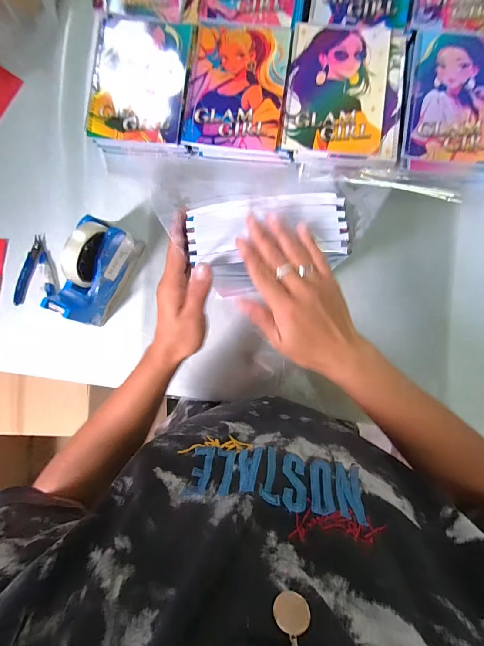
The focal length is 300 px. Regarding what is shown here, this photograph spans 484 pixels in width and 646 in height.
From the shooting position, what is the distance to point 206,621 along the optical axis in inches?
5.41

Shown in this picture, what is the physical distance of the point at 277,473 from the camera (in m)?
0.224

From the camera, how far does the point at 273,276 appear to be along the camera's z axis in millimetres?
262

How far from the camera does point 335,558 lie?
0.574 ft

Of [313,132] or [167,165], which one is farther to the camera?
[167,165]

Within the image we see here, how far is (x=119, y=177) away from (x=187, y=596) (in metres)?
0.557

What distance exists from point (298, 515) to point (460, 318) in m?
0.410

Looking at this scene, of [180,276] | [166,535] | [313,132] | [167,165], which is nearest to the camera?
[166,535]

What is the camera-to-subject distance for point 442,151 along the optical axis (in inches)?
17.17

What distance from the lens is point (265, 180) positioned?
0.496 meters

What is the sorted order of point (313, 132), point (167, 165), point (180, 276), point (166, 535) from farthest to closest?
point (167, 165) → point (313, 132) → point (180, 276) → point (166, 535)

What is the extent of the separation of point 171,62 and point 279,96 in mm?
179

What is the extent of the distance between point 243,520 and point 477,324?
1.499 ft

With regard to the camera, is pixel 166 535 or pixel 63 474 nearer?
pixel 166 535

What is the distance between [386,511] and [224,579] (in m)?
0.123

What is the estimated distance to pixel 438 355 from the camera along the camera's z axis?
45.7 cm

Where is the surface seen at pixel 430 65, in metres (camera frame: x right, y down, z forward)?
(0.285, -0.389, 0.448)

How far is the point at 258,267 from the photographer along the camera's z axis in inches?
10.38

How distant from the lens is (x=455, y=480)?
25.5 cm

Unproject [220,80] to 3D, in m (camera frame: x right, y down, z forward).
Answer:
(-0.034, -0.377, 0.462)

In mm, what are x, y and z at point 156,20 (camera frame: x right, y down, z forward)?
(-137, -482, 473)

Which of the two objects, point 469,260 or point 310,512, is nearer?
point 310,512

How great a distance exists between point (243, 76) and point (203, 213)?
0.329m
